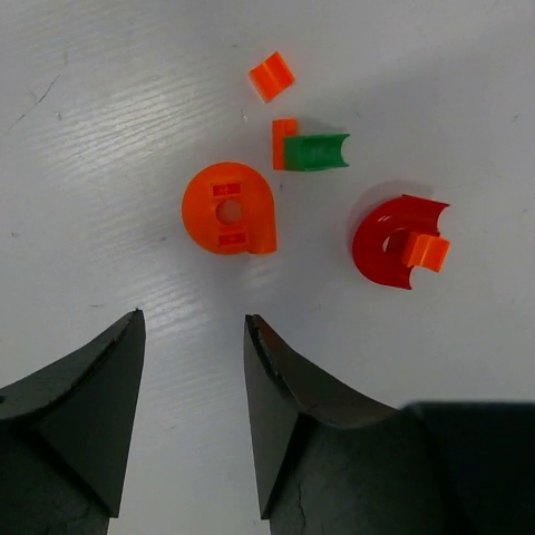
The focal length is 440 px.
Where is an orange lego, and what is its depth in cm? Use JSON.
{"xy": [227, 201], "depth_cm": 22.0}
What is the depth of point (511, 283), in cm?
23.7
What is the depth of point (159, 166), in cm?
21.9
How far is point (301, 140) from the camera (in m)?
0.193
